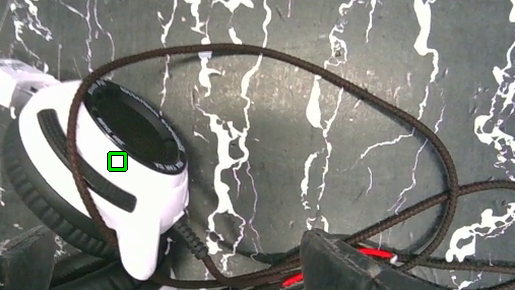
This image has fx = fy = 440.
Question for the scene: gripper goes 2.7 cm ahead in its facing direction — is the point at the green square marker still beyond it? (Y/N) Y.
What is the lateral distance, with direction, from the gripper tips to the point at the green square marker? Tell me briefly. About 2.8 cm to the left.
